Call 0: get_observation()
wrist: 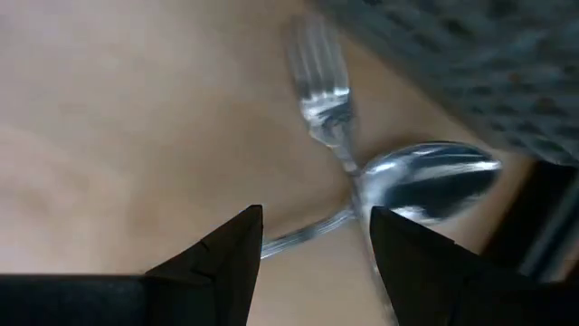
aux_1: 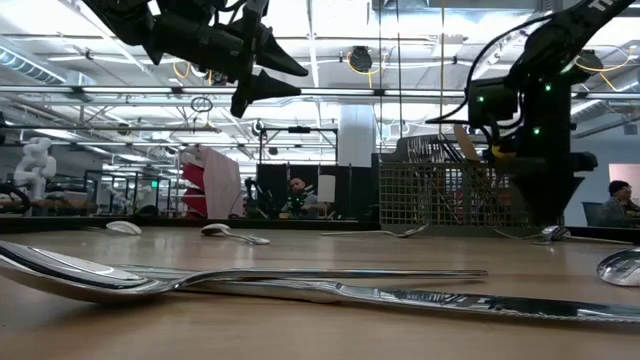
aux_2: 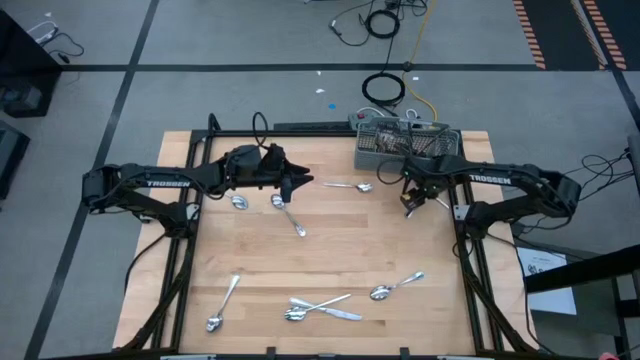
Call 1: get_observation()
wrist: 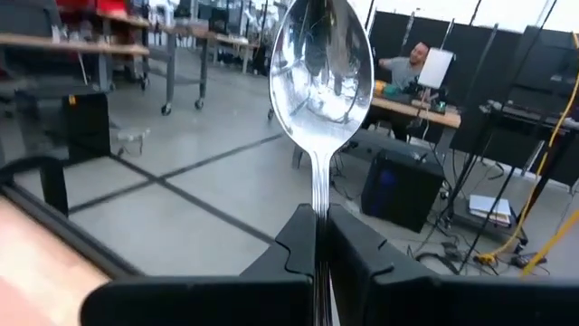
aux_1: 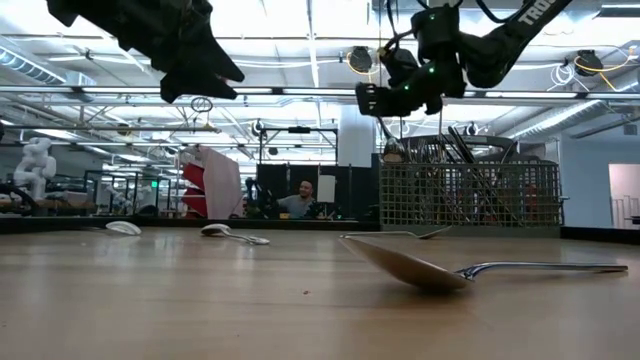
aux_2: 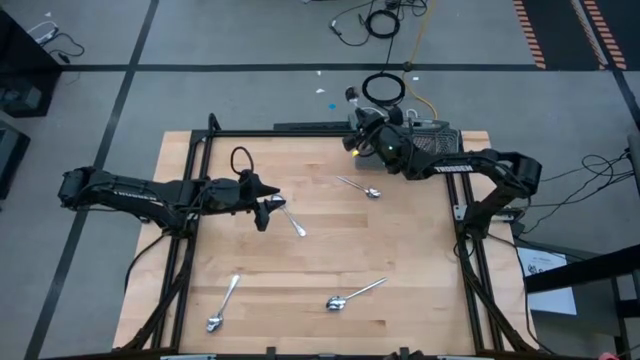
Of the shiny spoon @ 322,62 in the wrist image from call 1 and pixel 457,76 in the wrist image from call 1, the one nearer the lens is the shiny spoon @ 322,62 in the wrist image from call 1.
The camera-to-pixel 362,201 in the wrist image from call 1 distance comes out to 230.5 cm.
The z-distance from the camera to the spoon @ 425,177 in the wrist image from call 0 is 12.5 cm.
